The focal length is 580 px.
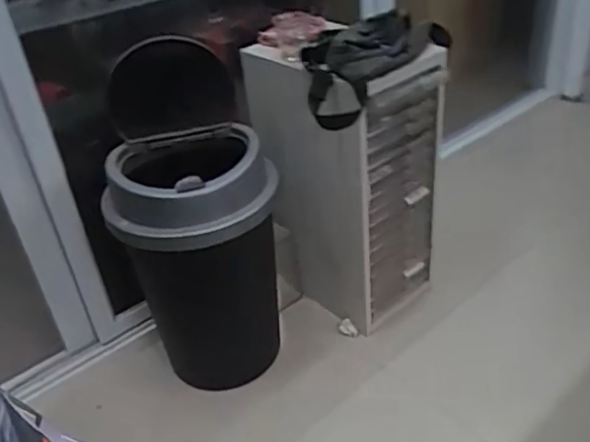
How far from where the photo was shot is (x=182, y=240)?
1.11m

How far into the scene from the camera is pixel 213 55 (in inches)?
45.05

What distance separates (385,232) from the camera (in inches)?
56.82

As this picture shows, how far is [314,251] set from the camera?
61.37 inches

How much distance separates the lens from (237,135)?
1.25 meters

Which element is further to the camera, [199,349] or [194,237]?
[199,349]

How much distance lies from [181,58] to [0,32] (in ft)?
1.12

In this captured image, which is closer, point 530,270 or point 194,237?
point 194,237

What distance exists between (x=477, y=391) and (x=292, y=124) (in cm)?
84.0

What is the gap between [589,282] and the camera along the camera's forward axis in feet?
5.65

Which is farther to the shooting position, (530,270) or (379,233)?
(530,270)

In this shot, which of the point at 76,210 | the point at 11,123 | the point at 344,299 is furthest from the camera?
the point at 344,299

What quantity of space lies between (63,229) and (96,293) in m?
0.21

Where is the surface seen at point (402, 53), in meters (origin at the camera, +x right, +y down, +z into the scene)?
(0.225, -0.351, 1.208)

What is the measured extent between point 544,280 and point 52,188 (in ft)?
4.52

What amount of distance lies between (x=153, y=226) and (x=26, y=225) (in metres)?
0.30

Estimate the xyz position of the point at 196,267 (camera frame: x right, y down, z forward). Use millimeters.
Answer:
(-193, 92, 1130)

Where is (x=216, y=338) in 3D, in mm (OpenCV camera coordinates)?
(-173, 260, 1269)

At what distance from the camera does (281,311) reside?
1.66 m

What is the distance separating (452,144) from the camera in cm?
246.9

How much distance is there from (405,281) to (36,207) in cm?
92.1

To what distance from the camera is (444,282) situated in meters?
1.60

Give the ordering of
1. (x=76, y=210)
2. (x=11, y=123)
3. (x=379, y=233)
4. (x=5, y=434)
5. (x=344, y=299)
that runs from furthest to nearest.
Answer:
(x=344, y=299)
(x=379, y=233)
(x=76, y=210)
(x=11, y=123)
(x=5, y=434)
